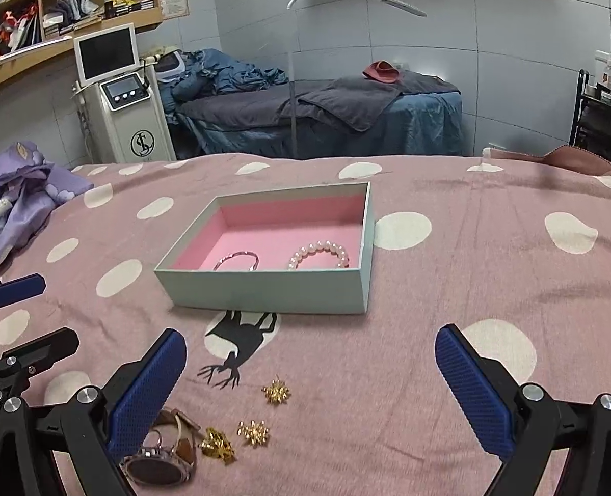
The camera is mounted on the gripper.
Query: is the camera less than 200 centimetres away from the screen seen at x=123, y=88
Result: Yes.
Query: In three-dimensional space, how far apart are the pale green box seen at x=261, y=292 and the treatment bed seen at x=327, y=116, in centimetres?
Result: Close to 76.0 centimetres.
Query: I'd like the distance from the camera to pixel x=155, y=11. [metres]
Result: Roughly 1.243 metres from the viewpoint.
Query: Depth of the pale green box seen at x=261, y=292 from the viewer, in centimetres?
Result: Roughly 25.5 centimetres.
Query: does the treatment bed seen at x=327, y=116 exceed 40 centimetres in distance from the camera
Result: Yes.
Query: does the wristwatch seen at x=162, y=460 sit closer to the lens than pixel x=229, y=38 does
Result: Yes.
